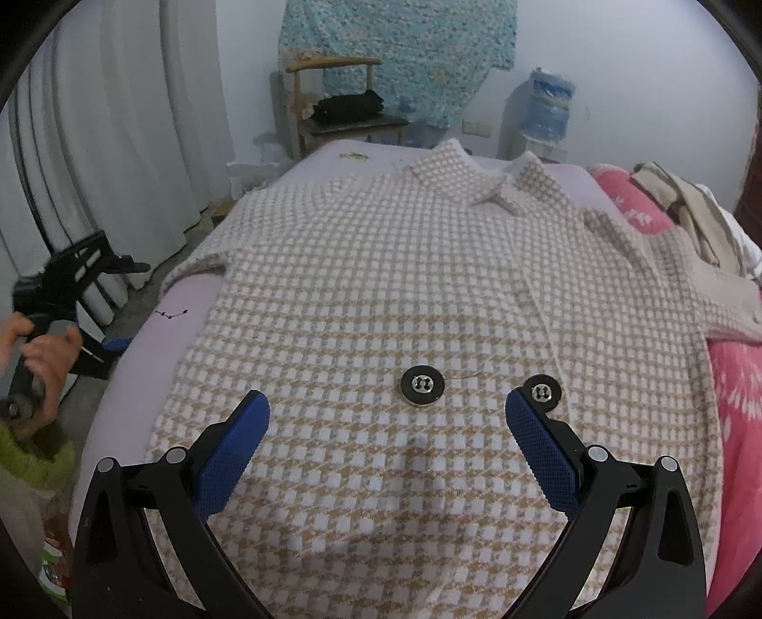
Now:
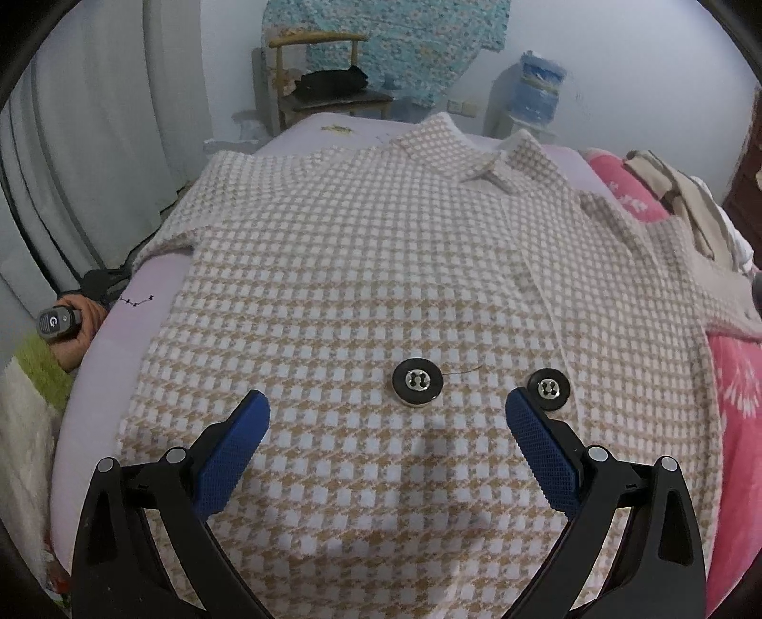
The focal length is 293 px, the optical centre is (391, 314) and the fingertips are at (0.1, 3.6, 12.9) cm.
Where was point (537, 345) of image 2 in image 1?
[532, 354]
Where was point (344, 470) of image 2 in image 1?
[356, 458]
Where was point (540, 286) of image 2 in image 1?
[539, 302]
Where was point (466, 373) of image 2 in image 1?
[466, 379]
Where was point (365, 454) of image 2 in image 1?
[375, 446]
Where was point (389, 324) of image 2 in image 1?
[399, 337]
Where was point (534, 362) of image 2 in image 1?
[529, 369]
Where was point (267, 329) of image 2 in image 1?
[293, 340]
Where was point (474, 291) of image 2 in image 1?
[475, 307]
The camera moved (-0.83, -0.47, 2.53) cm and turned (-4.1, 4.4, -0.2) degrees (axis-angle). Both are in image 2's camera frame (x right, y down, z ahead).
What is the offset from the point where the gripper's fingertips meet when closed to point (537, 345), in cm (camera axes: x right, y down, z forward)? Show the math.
Same point in image 1: (532, 354)
Lens distortion: small
Corrected for the turn = (532, 354) rotated by (4.1, -4.4, 0.2) degrees = (504, 332)
Disparity in x = 504 − 537 = -33 px
Pixels from centre = 504 − 391 = 113 px
Depth = (focal length × move right − pixels from centre × move ahead) ÷ disparity = (293 × (-0.83) − 113 × 2.53) ÷ (-33) = (-243.19 − 285.89) ÷ (-33) = -529.08 ÷ (-33) = 16.0 cm
Right of the camera ≈ 8.8 cm
Down from the camera ≈ 1.9 cm
From the fingertips = (right, down, depth) − fingertips = (8.8, 1.9, 16.0) − (0.1, 3.6, 12.9) = (8.7, -1.7, 3.1) cm
Between the fingers? no
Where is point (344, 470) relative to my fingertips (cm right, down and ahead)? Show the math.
Same point in image 1: (356, 458)
Lens distortion: significant, but it mostly cancels in the depth
Corrected for the turn = (356, 458) rotated by (4.1, -4.4, 0.2) degrees = (334, 434)
Disparity in y = 434 − 470 = -36 px
Pixels from centre = 434 − 314 = 120 px
Depth = (focal length × move down − pixels from centre × move ahead) ÷ disparity = (293 × (-0.47) − 120 × 2.53) ÷ (-36) = (-137.71 − 303.6) ÷ (-36) = -441.31 ÷ (-36) = 12.3 cm
Right of the camera ≈ -2.2 cm
Down from the camera ≈ 7.4 cm
From the fingertips = (right, down, depth) − fingertips = (-2.2, 7.4, 12.3) − (0.1, 3.6, 12.9) = (-2.3, 3.8, -0.6) cm
Between the fingers? no
